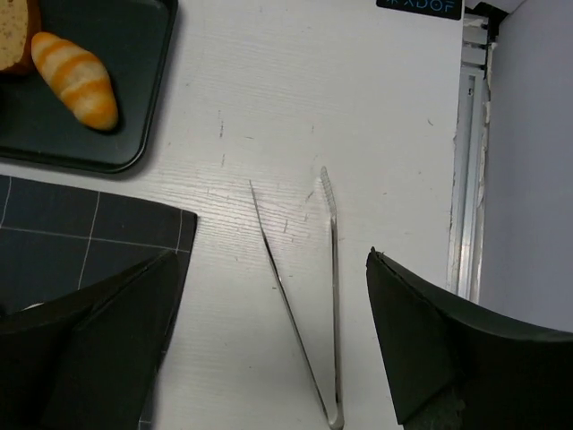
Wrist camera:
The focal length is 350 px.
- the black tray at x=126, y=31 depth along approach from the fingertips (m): 0.35
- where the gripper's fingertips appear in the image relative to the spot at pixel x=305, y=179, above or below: below
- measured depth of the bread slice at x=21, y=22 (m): 0.39
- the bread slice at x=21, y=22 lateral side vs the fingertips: left
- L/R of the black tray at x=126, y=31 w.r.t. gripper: left
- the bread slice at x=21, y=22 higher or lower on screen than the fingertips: higher
